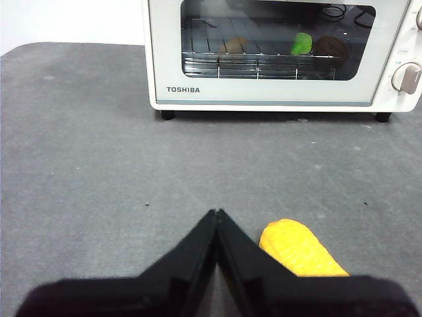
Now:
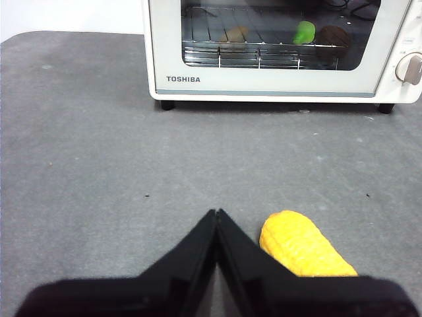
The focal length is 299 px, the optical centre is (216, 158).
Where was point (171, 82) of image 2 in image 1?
[171, 92]
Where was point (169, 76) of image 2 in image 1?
[169, 87]
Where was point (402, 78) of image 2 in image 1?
[398, 88]
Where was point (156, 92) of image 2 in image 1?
[156, 102]
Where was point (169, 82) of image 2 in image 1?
[169, 93]
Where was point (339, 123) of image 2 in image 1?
[337, 131]
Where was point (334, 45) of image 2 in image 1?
[331, 56]
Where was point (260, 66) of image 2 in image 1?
[258, 76]
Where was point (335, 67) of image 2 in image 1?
[333, 77]
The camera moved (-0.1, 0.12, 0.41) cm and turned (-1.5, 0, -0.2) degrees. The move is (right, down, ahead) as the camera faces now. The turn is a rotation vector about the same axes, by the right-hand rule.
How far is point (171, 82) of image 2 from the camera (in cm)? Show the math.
Match in image 1: (171, 92)
Lens distortion: small
Without the rotation = (171, 92) rotated by (1.5, 0, 0.2) degrees = (171, 84)
Parallax in y = 84 − 82 = 2 px, too small to triangulate
Depth by eye ≈ 38.0 cm
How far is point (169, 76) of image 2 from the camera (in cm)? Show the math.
Match in image 1: (169, 87)
Lens distortion: small
Without the rotation = (169, 87) rotated by (1.5, 0, 0.2) degrees = (169, 79)
Parallax in y = 79 − 76 = 3 px, too small to triangulate
Depth by eye ≈ 37.5 cm
